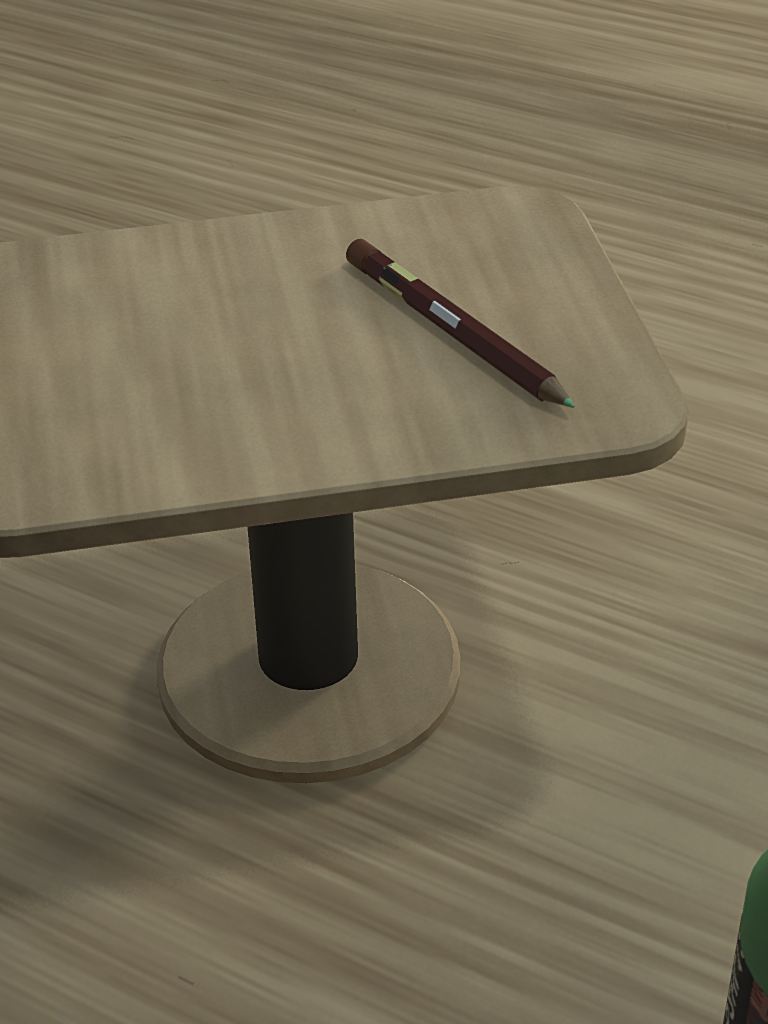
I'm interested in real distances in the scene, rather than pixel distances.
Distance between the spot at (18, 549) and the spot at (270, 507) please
5.6 cm
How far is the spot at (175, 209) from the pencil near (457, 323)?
31.6 cm
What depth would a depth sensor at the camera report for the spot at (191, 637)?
52.4 cm
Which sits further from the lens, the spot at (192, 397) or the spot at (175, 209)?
The spot at (175, 209)
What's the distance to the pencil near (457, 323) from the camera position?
44.0 cm
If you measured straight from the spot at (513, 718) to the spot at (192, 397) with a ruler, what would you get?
14.2 cm
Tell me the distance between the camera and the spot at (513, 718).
50.8 cm
